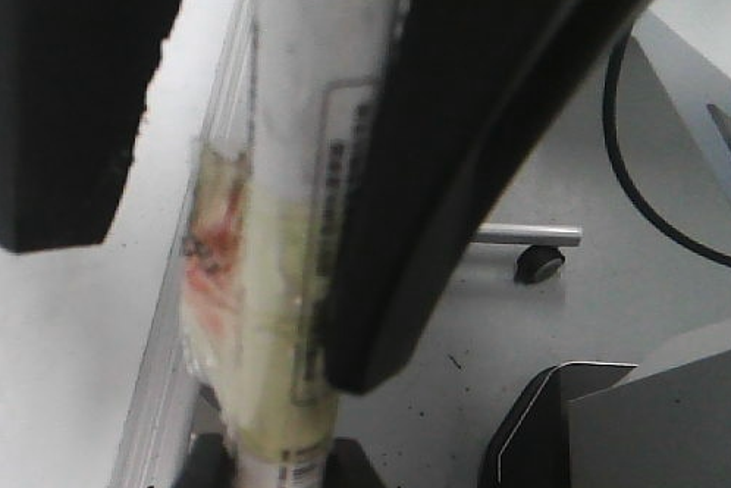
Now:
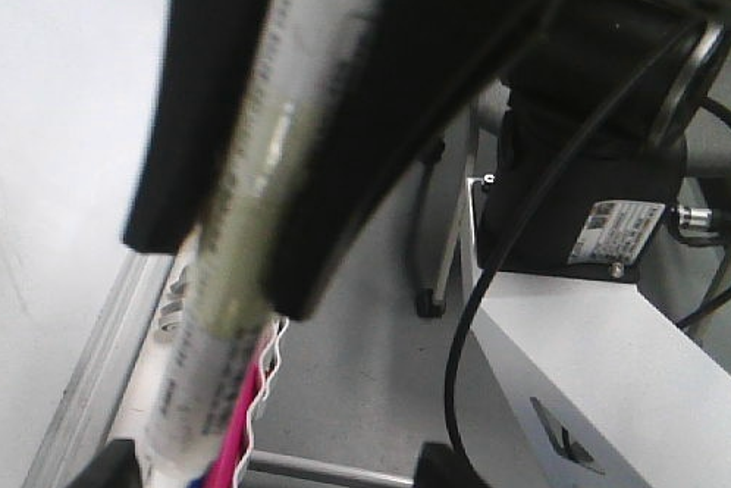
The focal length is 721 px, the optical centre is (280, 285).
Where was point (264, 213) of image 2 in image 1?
moved
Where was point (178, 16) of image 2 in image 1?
moved
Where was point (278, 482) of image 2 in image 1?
hidden
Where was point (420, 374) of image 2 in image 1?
[575, 117]
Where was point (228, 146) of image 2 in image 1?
moved
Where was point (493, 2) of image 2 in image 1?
moved
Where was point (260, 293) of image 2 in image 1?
moved
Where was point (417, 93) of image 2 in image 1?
moved
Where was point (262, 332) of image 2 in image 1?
moved
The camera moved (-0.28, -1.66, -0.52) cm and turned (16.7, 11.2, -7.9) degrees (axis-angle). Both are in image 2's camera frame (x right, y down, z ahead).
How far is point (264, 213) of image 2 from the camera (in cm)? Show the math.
Same point in image 1: it moved, so can't triangulate
Estimated depth ≈ 11.1 cm
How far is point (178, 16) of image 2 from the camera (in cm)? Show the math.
Same point in image 1: it moved, so can't triangulate
Estimated depth ≈ 10.8 cm
